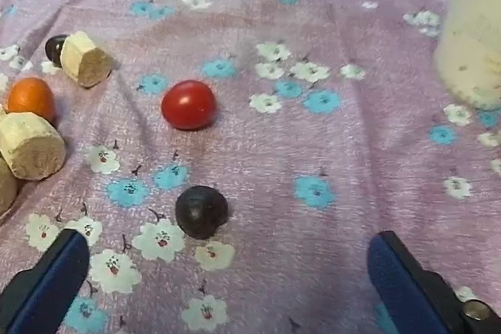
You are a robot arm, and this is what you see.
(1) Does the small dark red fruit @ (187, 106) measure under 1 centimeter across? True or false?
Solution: false
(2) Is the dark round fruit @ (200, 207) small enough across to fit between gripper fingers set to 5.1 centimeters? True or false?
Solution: true
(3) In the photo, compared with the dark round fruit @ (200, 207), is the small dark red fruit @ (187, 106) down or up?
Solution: up
